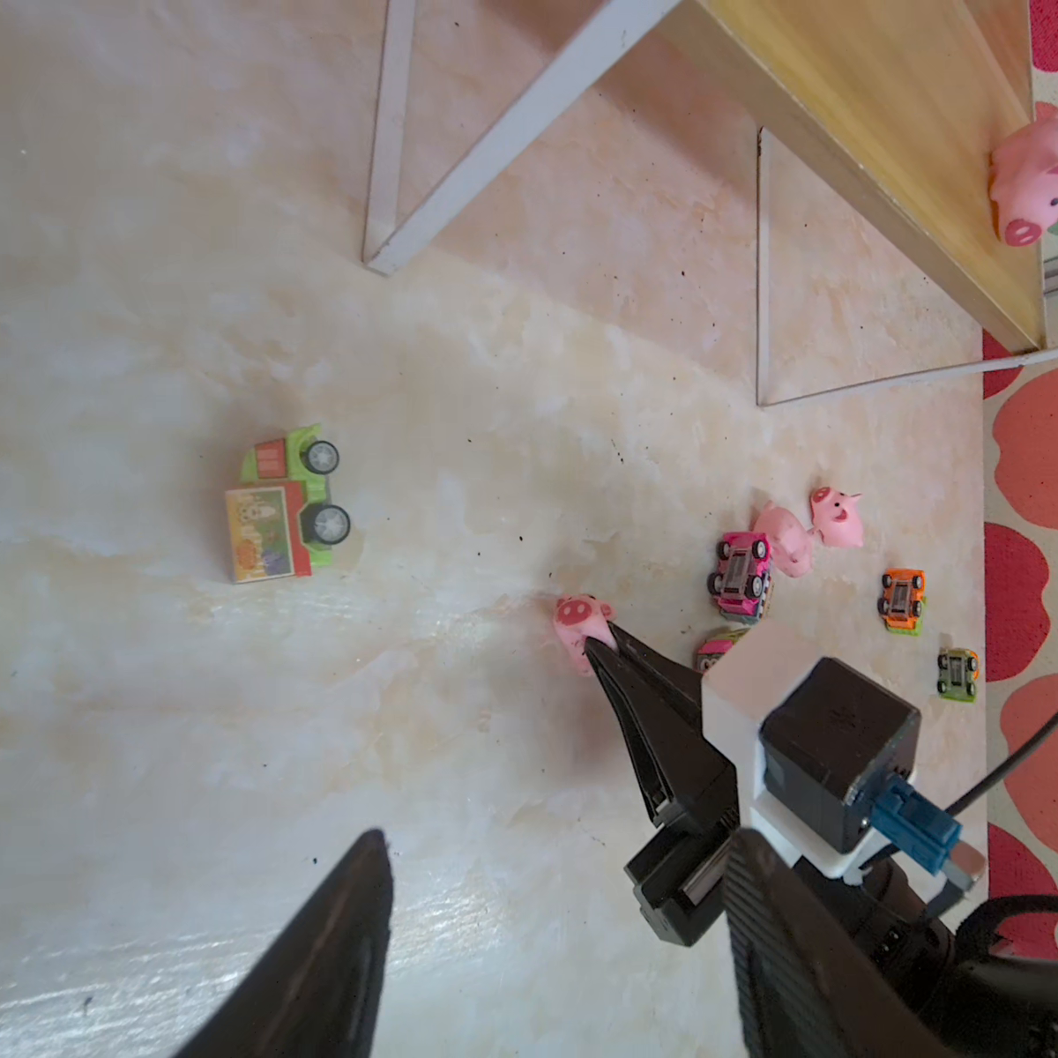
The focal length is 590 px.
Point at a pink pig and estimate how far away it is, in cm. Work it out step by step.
Pixel: (1043, 174)
Endpoints: (1012, 134), (1056, 222)
Size in the image = sqrt((1056 - 1012)^2 + (222 - 134)^2) = 98 px
Actual size: about 4.1 cm
Depth = focal length * actual size / size in the image = 590 * 4.1 / 98 = 24.7 cm
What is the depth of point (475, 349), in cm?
27.9
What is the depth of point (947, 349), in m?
0.67
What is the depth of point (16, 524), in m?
0.18
